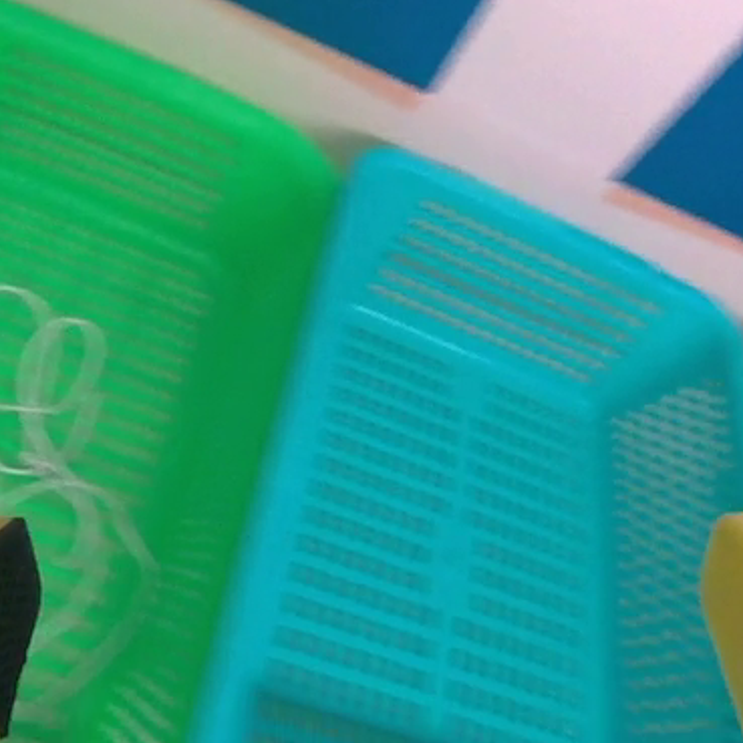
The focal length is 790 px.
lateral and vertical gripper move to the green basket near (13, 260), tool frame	left: 0.187 meters; down: 0.110 meters
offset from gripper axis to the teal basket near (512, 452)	right: 0.091 meters; down: 0.239 meters
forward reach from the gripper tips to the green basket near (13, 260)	0.309 meters
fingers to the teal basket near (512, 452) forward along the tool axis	0.313 meters
